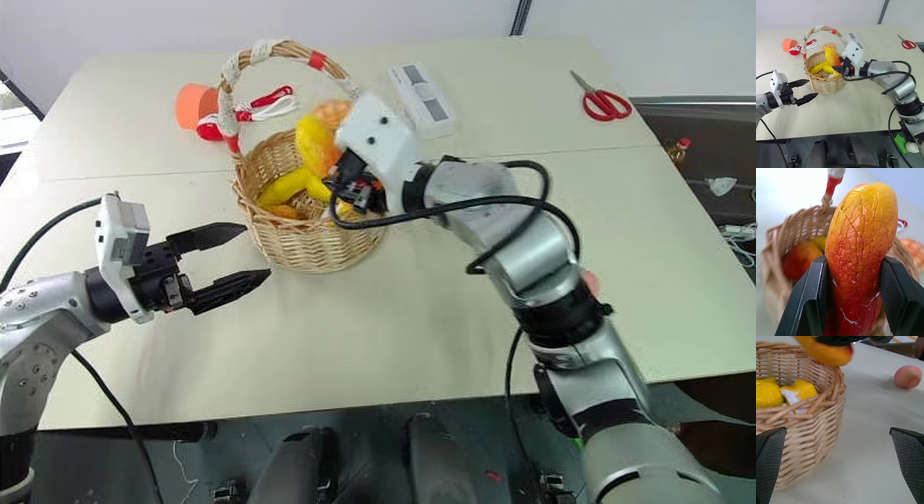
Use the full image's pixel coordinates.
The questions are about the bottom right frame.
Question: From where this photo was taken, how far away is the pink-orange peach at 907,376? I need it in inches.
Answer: 16.0 inches.

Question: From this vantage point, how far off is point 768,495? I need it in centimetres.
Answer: 6.9 centimetres.

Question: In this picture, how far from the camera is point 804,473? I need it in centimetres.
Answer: 17.5 centimetres.

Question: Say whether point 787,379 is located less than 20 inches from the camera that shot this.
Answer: Yes.

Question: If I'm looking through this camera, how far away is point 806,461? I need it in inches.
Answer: 6.3 inches.

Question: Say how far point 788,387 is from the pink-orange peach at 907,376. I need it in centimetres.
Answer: 30.6 centimetres.

